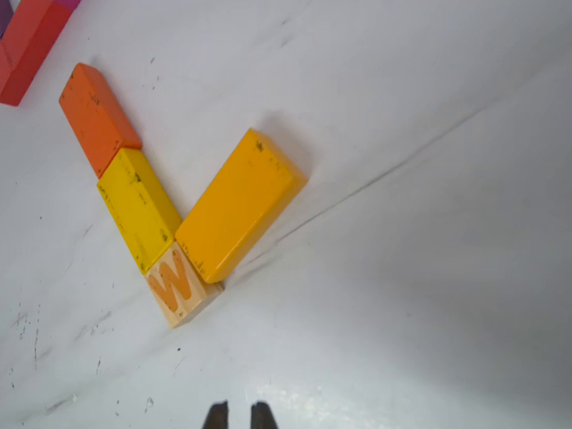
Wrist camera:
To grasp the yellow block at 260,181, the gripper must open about 3 centimeters.
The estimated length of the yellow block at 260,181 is 6 centimeters.
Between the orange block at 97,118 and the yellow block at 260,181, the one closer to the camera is the yellow block.
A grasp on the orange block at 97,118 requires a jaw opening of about 3 centimeters.
